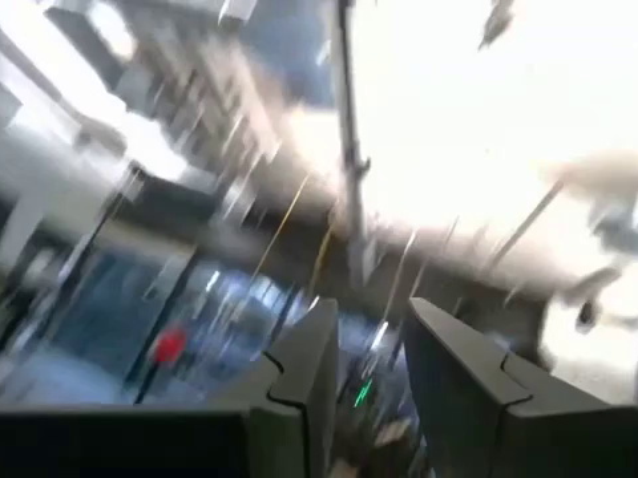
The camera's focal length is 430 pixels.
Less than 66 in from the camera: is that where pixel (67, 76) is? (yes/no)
no
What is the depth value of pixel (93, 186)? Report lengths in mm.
roughly 4114 mm
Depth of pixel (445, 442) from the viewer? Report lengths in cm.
roughly 7.7 cm
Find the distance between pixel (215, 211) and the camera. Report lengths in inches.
roughly 175.4 in
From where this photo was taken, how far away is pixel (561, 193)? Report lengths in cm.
roughly 253.3 cm
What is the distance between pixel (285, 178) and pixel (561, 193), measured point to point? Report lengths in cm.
roughly 210.1 cm
